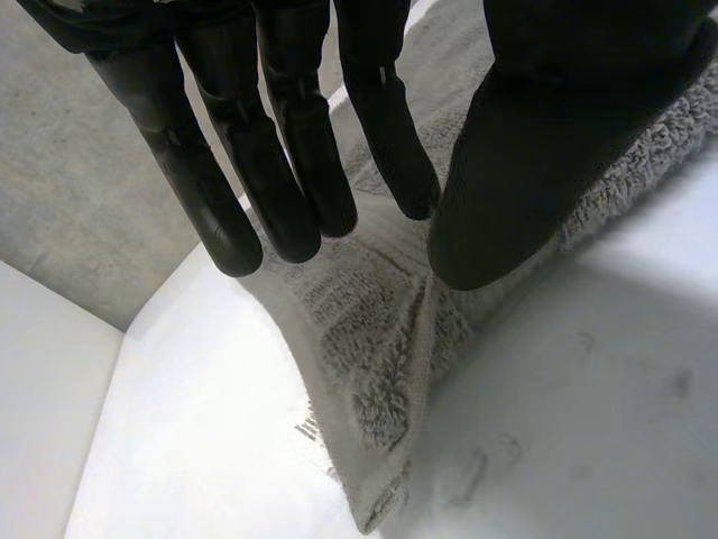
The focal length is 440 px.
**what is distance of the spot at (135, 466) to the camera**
Roughly 29.5 cm

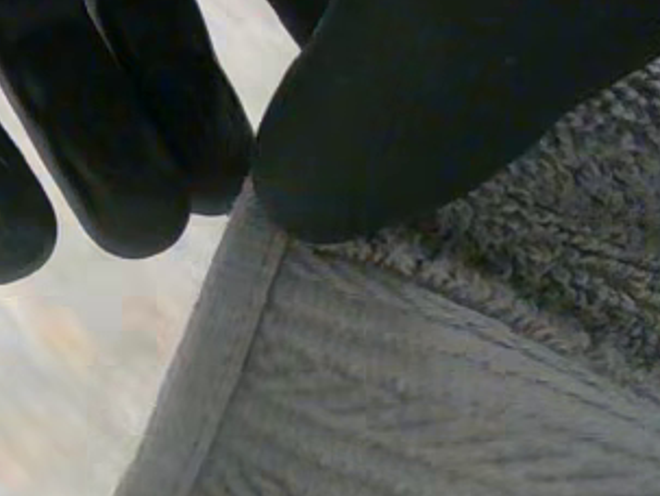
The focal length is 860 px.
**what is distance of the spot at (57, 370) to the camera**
Roughly 59.1 cm

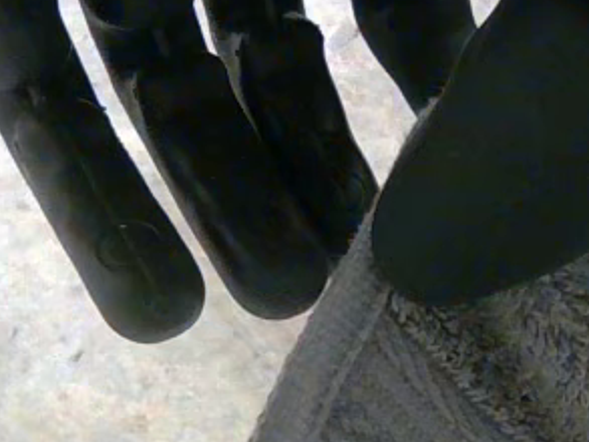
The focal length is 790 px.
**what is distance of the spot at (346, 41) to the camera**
Roughly 88.7 cm

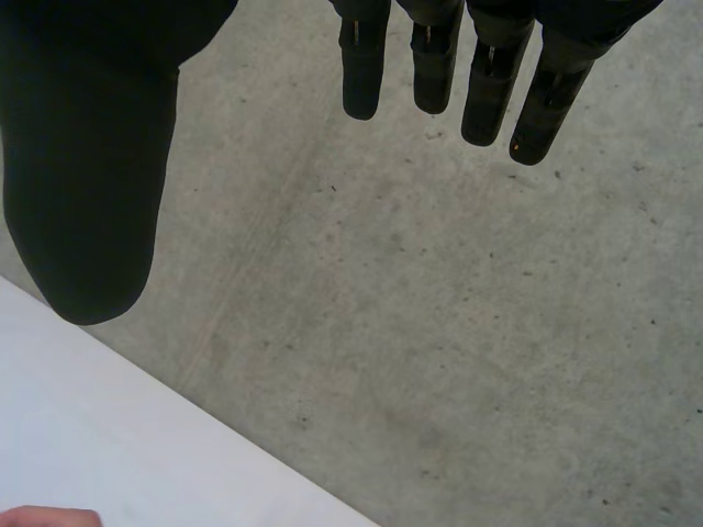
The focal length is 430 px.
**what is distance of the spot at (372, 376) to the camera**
Roughly 67.2 cm

